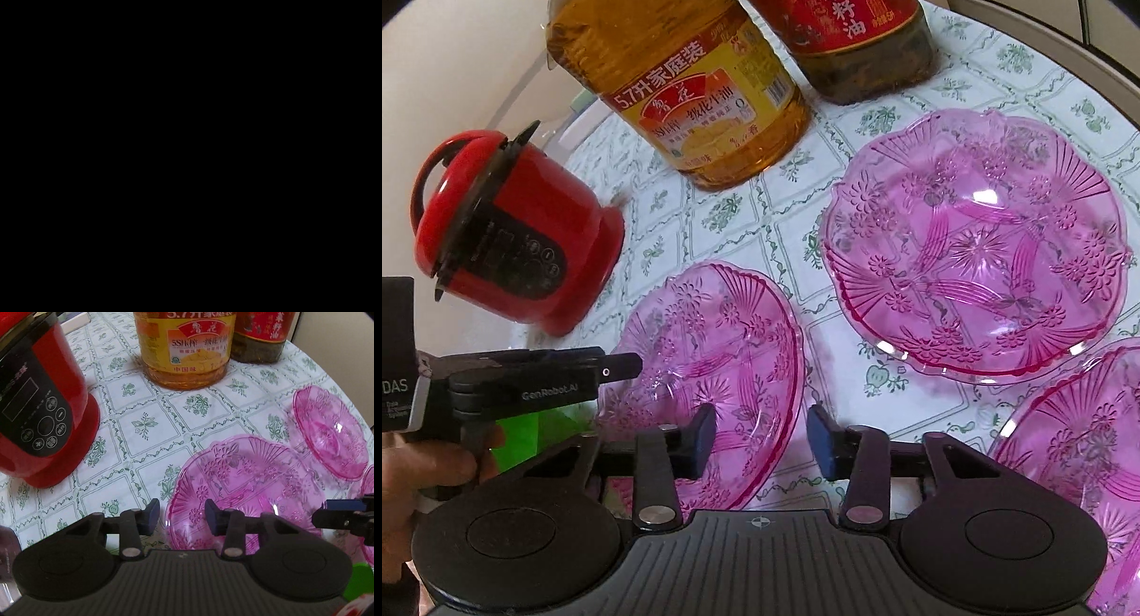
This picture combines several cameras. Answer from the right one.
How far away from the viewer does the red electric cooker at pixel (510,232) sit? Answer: Approximately 29.2 centimeters.
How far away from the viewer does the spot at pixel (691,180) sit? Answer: Approximately 36.7 centimeters.
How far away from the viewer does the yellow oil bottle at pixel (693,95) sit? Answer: Approximately 25.2 centimeters.
